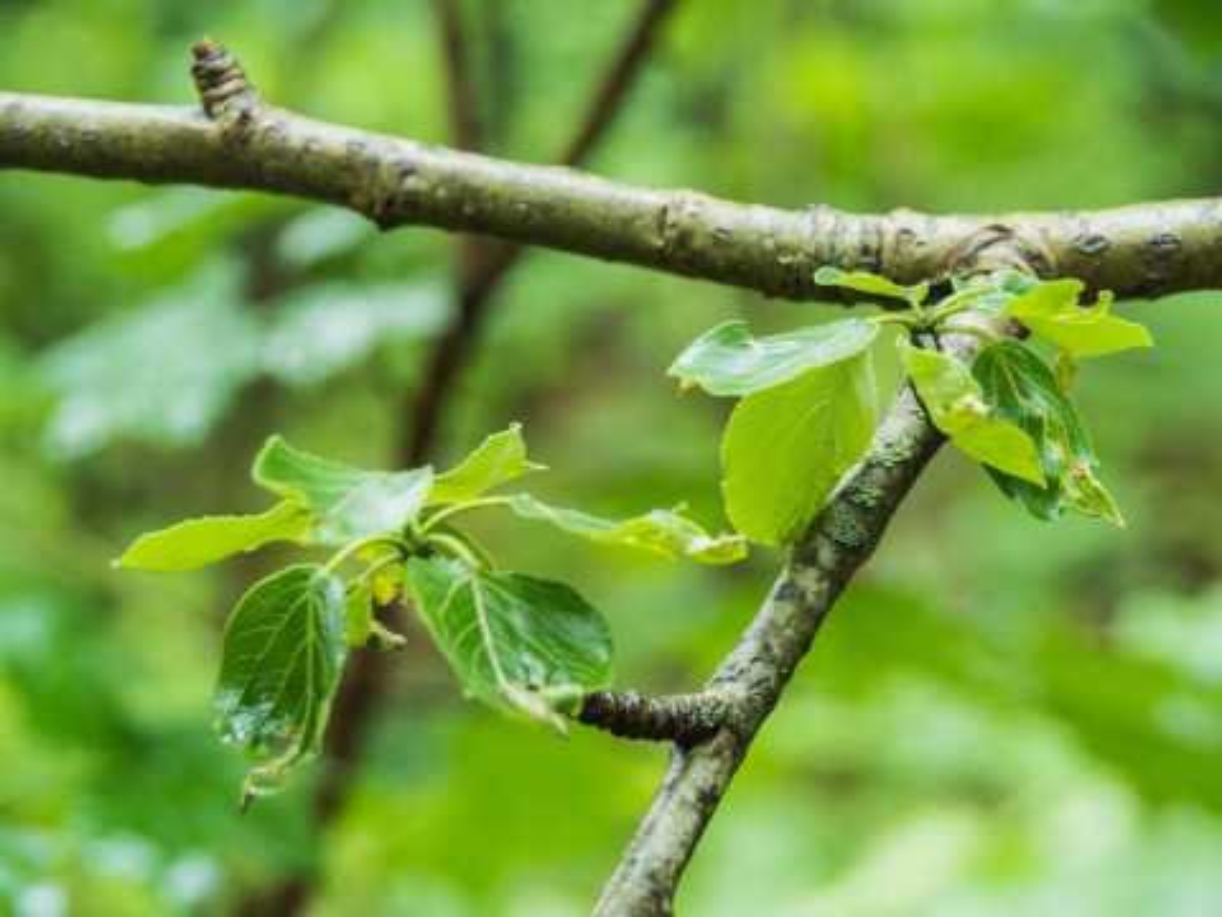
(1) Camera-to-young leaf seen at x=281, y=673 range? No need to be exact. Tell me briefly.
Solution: 14 inches, roughly.
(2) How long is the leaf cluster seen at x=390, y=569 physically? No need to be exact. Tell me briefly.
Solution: I'd put the leaf cluster seen at x=390, y=569 at 4 inches.
